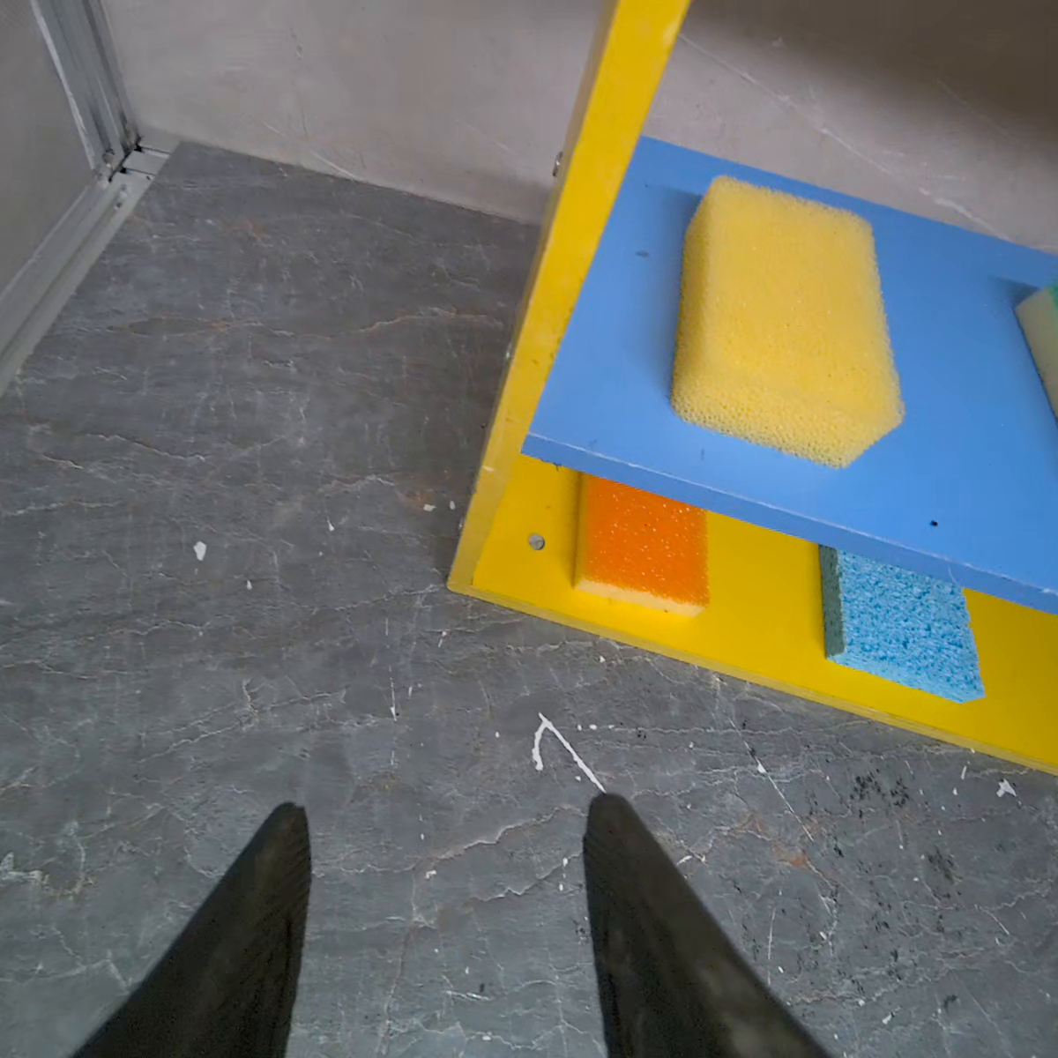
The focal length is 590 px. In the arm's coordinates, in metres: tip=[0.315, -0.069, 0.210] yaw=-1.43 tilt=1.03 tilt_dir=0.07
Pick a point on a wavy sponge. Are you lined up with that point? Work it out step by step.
Wavy sponge: at (783, 350)
Going straight down, the gripper lands at: (392, 883)
Gap right in the picture ≈ 0.122 m
Gap up in the picture ≈ 0.142 m
Picture right, in the arm's axes = (cos(yaw), sin(yaw)) = (cos(-1.43), sin(-1.43)) = (0.140, -0.990)
Picture up, in the arm's axes = (-sin(yaw), cos(yaw)) = (0.990, 0.140)
Move = gap right * picture right + gap up * picture up = 0.122 * (0.140, -0.990) + 0.142 * (0.990, 0.140) = (0.158, -0.101) m
Target = tip + move = (0.315, -0.069) + (0.158, -0.101) = (0.473, -0.170) m
Distance to move = sqrt(0.158^2 + (-0.101)^2) = 0.188 m
Lined up (within 0.02 m)? 0.188 >= 0.02, so no
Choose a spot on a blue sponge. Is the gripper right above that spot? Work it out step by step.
Blue sponge: at (895, 619)
Going straight down, the gripper lands at: (392, 883)
Gap right in the picture ≈ 0.270 m
Gap up in the picture ≈ 0.112 m
Picture right, in the arm's axes = (cos(yaw), sin(yaw)) = (cos(-1.43), sin(-1.43)) = (0.140, -0.990)
Picture up, in the arm's axes = (-sin(yaw), cos(yaw)) = (0.990, 0.140)
Move = gap right * picture right + gap up * picture up = 0.270 * (0.140, -0.990) + 0.112 * (0.990, 0.140) = (0.149, -0.252) m
Target = tip + move = (0.315, -0.069) + (0.149, -0.252) = (0.464, -0.321) m
Distance to move = sqrt(0.149^2 + (-0.252)^2) = 0.293 m
Lined up (within 0.02 m)? 0.293 >= 0.02, so no
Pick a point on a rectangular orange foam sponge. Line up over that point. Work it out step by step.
Rectangular orange foam sponge: at (642, 553)
Going straight down, the gripper lands at: (392, 883)
Gap right in the picture ≈ 0.128 m
Gap up in the picture ≈ 0.140 m
Picture right, in the arm's axes = (cos(yaw), sin(yaw)) = (cos(-1.43), sin(-1.43)) = (0.140, -0.990)
Picture up, in the arm's axes = (-sin(yaw), cos(yaw)) = (0.990, 0.140)
Move = gap right * picture right + gap up * picture up = 0.128 * (0.140, -0.990) + 0.140 * (0.990, 0.140) = (0.157, -0.107) m
Target = tip + move = (0.315, -0.069) + (0.157, -0.107) = (0.472, -0.176) m
Distance to move = sqrt(0.157^2 + (-0.107)^2) = 0.190 m
Lined up before moving (within 0.02 m)? 0.190 >= 0.02, so no
